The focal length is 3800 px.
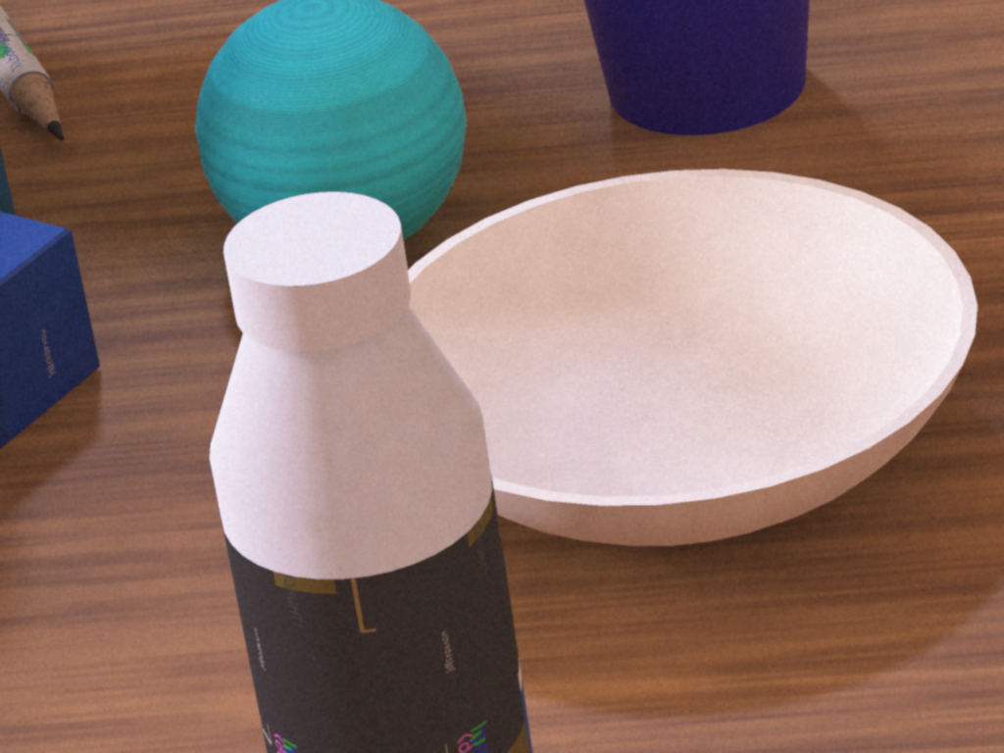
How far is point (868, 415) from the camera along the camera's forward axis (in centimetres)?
79.6

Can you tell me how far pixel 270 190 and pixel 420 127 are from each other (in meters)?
0.04

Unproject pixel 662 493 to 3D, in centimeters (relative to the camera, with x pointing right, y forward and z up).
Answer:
(3.3, 78.7, -2.4)

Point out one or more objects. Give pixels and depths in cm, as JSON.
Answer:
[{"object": "bottle", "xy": [359, 499], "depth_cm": 63.9}]

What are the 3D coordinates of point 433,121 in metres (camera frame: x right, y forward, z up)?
(-0.015, 0.859, 0.058)

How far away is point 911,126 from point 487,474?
0.28 m

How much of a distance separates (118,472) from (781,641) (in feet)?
0.53

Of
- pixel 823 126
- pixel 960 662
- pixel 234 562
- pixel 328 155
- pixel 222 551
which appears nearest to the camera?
pixel 234 562

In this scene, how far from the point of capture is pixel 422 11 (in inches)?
39.00

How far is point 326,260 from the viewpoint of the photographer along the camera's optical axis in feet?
2.07

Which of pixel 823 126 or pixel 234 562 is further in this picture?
pixel 823 126

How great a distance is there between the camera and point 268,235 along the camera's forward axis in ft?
2.10

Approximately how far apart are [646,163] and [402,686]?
277mm

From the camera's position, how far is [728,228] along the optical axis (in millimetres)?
838

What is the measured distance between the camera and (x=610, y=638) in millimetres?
754

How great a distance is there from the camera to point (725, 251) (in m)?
0.84

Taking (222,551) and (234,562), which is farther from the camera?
(222,551)

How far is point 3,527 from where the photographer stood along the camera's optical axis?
2.666 feet
